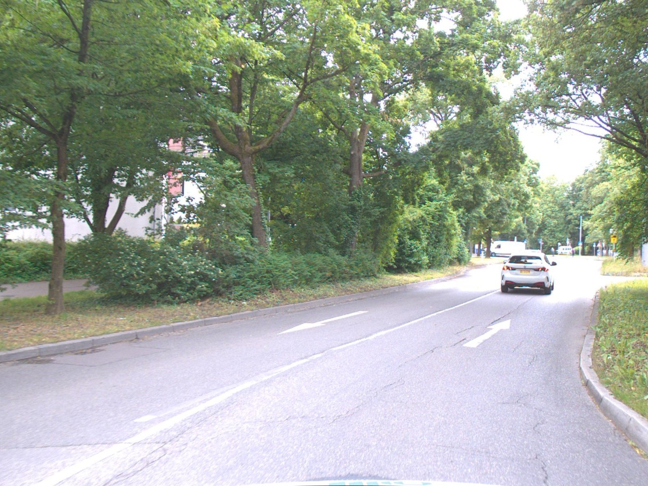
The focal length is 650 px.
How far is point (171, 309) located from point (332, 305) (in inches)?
223

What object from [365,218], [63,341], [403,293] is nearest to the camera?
[63,341]

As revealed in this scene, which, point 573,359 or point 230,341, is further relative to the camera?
point 230,341

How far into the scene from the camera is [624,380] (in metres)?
7.15

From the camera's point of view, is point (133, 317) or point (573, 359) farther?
point (133, 317)

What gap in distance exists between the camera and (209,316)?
13.3m

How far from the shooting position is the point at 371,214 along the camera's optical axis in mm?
26741

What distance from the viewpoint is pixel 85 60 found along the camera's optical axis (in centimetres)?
1163

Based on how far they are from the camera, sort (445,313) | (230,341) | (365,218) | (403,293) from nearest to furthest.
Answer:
(230,341), (445,313), (403,293), (365,218)

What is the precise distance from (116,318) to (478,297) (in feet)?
39.7

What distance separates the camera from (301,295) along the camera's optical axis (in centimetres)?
1797

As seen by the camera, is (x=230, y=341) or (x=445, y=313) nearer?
(x=230, y=341)

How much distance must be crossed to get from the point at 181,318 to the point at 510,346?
6.14 m

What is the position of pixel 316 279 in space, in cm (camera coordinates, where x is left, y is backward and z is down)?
(23, -1987, 105)

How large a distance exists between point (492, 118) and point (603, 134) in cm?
438

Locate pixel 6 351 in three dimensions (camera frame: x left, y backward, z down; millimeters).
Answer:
(4194, -8797, 1368)

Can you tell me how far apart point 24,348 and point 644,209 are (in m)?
20.9

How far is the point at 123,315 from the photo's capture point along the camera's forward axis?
12.4 meters

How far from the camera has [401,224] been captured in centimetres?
3236

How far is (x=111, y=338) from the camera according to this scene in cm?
1054

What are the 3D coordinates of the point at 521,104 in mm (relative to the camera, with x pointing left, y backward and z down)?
(-5931, -19453, -3970)

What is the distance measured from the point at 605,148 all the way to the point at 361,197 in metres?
9.02

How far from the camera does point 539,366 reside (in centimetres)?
881
